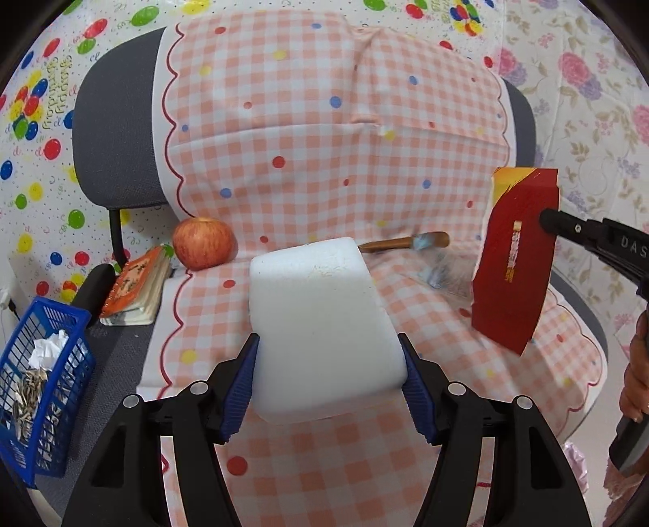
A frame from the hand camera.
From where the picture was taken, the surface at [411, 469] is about 123 mm away.
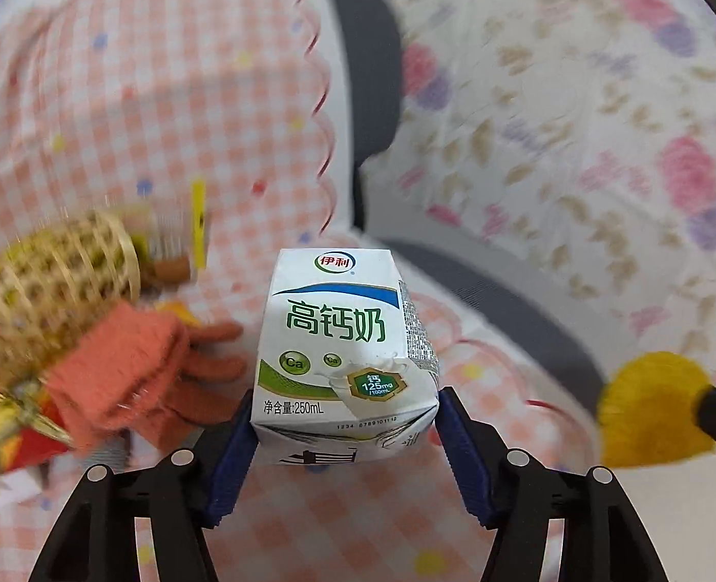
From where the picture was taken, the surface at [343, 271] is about 157 mm away.
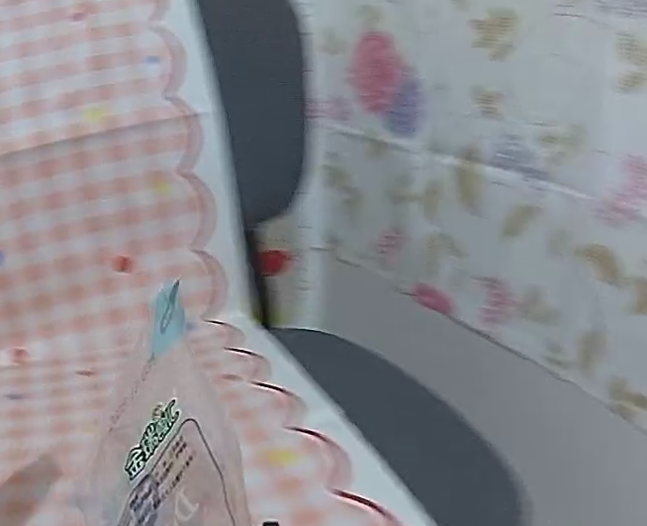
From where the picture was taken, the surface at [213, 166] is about 533 mm away.
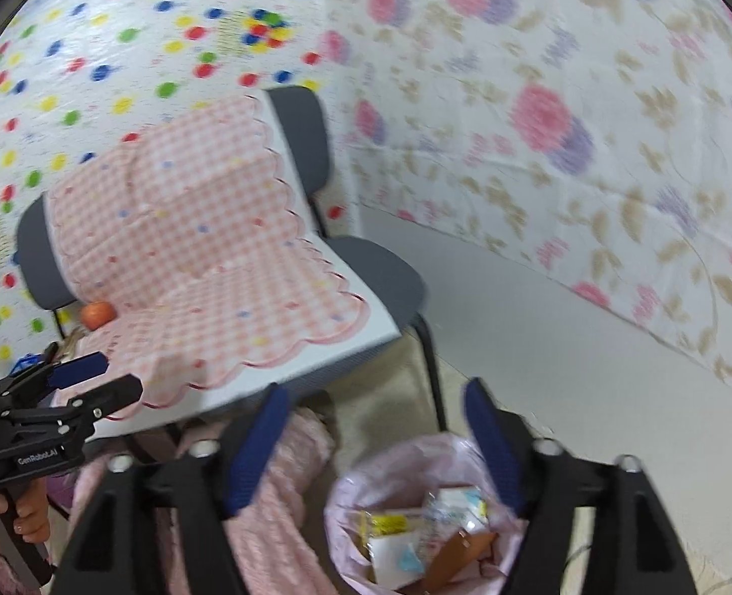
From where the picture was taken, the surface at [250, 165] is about 551 mm away.
